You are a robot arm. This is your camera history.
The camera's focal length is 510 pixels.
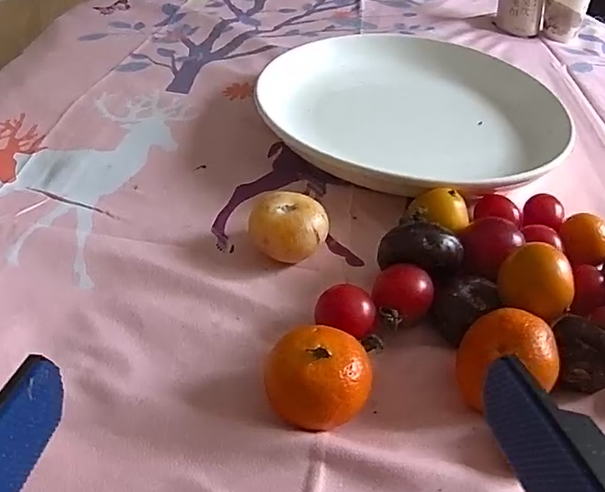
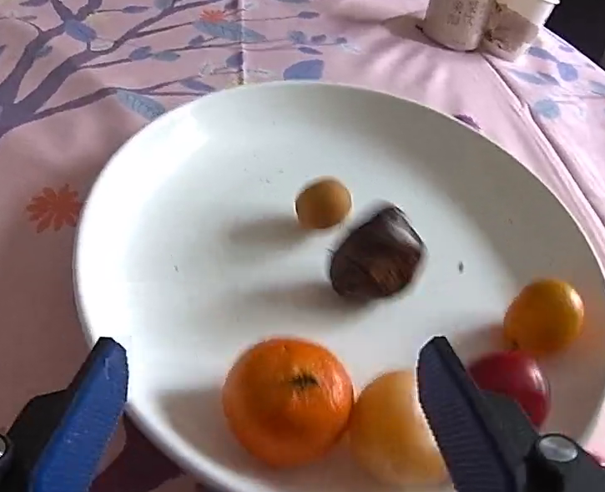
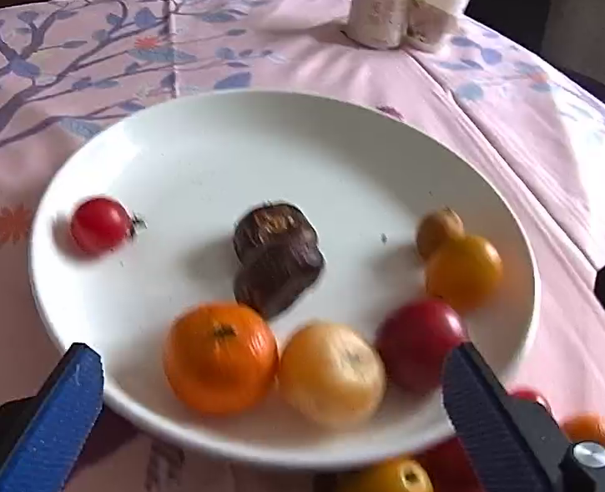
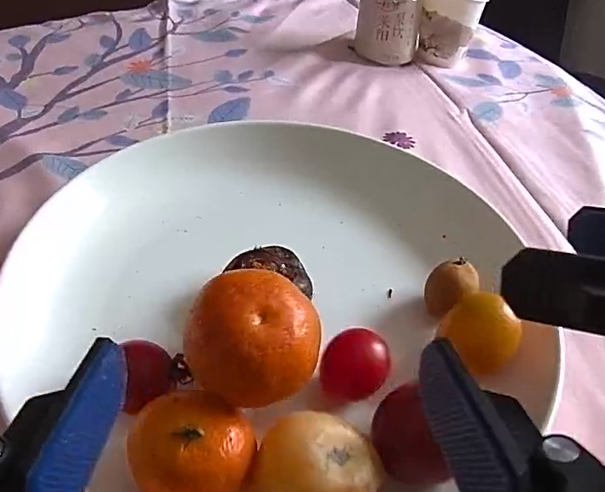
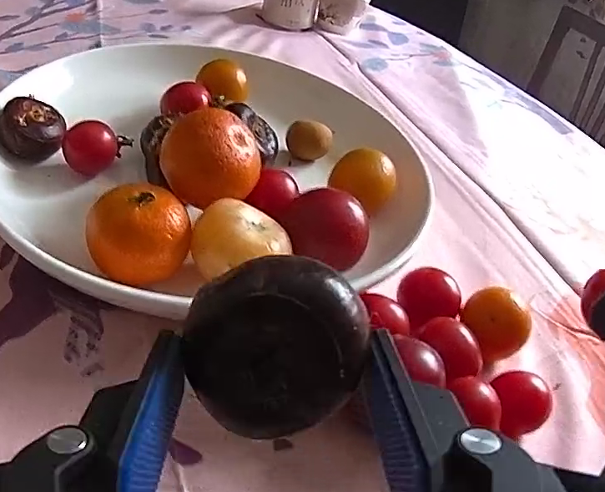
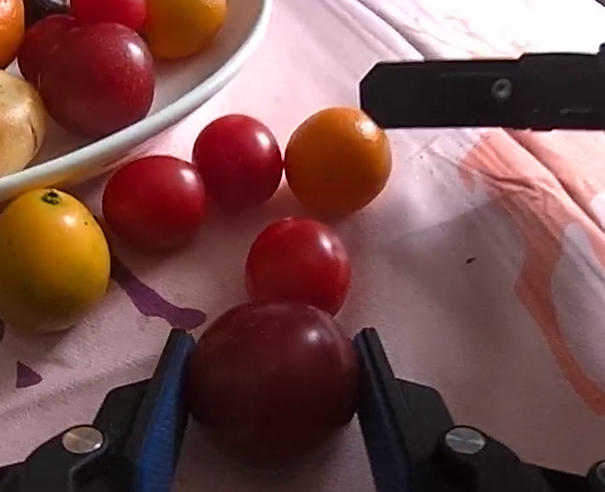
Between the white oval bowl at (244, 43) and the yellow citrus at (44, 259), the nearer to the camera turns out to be the yellow citrus.
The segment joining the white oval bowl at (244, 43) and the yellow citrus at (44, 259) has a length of 11 cm.
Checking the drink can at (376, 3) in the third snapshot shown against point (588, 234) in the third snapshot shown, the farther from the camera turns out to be the drink can at (376, 3) in the third snapshot shown.
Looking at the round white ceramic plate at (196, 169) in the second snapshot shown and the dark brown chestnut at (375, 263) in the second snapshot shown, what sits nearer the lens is the dark brown chestnut.
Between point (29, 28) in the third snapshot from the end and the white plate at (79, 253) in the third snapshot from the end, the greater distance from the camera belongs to point (29, 28) in the third snapshot from the end.
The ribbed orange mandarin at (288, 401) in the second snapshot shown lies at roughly 16 cm from the camera.
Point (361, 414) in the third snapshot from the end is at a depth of 21 cm.
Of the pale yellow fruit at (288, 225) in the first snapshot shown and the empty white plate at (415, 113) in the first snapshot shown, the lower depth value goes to the pale yellow fruit.
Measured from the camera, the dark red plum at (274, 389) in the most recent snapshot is 10 cm away.
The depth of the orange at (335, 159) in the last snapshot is 15 cm.
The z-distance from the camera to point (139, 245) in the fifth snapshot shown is 19 cm.
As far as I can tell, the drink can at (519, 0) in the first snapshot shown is 60 cm from the camera.
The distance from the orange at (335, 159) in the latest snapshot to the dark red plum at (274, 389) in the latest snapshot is 8 cm.
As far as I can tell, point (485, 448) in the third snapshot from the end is 8 cm from the camera.
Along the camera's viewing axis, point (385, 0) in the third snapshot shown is 50 cm out.
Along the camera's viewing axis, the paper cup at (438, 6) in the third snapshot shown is 51 cm out.
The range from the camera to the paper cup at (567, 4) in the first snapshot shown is 58 cm.
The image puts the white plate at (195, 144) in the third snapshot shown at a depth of 32 cm.
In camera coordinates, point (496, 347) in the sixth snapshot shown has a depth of 15 cm.
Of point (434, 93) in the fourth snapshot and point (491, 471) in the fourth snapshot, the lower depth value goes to point (491, 471) in the fourth snapshot.
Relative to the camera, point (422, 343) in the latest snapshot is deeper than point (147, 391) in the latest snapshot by 5 cm.
